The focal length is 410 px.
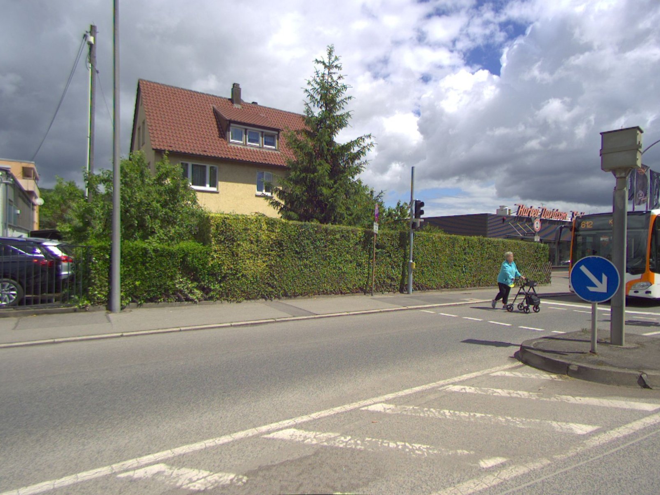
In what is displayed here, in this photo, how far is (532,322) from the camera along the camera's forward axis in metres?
8.71

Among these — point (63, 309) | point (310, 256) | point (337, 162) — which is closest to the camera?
point (63, 309)

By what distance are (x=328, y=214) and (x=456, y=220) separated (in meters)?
20.1

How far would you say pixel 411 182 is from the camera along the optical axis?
1399cm

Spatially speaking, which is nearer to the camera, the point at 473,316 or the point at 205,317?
the point at 205,317

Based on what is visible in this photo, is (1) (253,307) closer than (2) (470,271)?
Yes

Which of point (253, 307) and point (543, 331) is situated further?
point (253, 307)

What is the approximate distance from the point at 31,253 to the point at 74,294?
3.83ft

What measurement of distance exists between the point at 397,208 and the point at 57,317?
868 inches

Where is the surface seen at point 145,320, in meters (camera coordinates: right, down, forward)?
(-3.61, 1.38, 7.89)

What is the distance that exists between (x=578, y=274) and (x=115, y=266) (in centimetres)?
872

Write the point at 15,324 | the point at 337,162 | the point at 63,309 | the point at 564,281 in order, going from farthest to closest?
the point at 337,162, the point at 63,309, the point at 15,324, the point at 564,281

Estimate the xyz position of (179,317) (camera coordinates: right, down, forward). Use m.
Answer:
(-3.08, 1.37, 8.29)

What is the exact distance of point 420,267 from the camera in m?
14.8

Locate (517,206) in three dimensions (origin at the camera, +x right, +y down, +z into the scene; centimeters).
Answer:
(1493, -316, 3254)

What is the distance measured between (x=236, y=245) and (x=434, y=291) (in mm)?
7134

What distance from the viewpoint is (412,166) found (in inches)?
550

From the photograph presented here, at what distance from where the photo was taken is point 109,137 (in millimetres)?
8672

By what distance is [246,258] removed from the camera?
1075cm

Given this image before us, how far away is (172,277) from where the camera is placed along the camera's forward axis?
9723 millimetres

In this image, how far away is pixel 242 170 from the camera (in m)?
24.3

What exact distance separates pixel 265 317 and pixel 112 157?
471 cm

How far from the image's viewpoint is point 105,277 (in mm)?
8906
